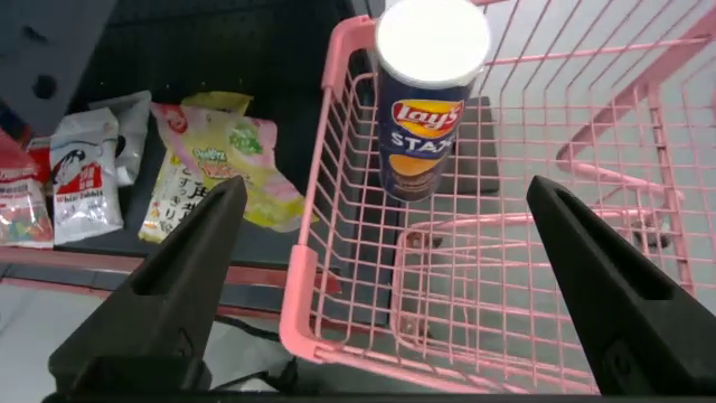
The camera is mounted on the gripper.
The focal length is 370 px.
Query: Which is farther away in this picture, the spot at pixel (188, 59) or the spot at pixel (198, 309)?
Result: spot at pixel (188, 59)
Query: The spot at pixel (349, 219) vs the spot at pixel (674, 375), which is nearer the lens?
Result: spot at pixel (674, 375)
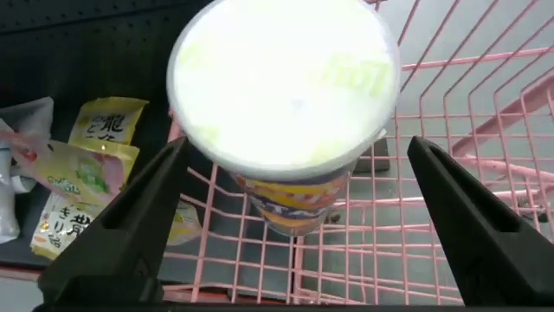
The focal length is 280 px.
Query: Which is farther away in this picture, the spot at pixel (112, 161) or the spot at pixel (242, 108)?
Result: spot at pixel (112, 161)
